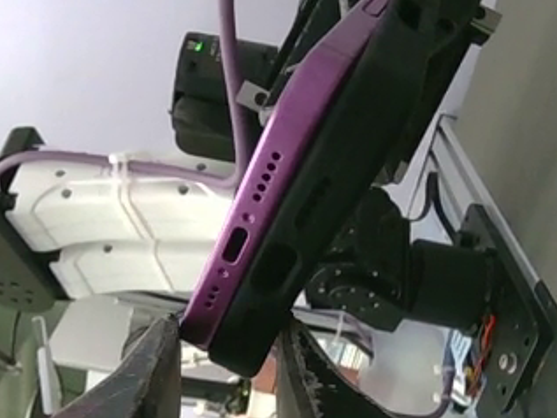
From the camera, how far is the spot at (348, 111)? It's 11.3 cm away.
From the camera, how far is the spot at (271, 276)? It's 12.8 cm away.
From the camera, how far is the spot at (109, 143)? It's 80.8 cm away.
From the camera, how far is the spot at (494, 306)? It's 49.8 cm away.
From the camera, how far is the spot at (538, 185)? It's 49.9 cm away.
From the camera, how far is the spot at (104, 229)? It's 46.9 cm away.
